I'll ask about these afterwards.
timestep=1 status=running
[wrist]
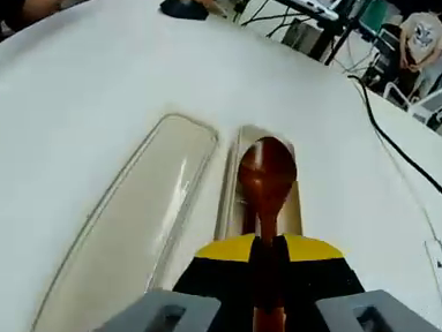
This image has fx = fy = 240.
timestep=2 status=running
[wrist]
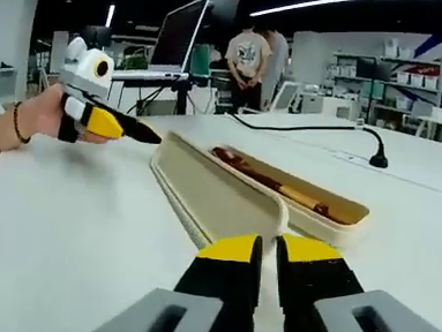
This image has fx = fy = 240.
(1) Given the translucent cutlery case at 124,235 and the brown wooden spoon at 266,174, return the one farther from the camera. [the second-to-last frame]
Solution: the brown wooden spoon
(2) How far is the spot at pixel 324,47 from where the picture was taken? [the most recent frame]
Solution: ~187.3 in
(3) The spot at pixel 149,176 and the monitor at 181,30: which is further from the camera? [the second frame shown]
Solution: the monitor at 181,30
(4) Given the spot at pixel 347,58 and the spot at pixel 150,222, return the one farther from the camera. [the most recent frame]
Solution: the spot at pixel 347,58
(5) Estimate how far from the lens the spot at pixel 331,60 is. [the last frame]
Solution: ~184.4 in
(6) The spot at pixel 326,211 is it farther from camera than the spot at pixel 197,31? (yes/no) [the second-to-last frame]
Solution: no
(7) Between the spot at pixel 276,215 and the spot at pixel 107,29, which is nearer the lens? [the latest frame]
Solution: the spot at pixel 276,215
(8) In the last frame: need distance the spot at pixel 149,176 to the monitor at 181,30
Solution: ~22.5 in
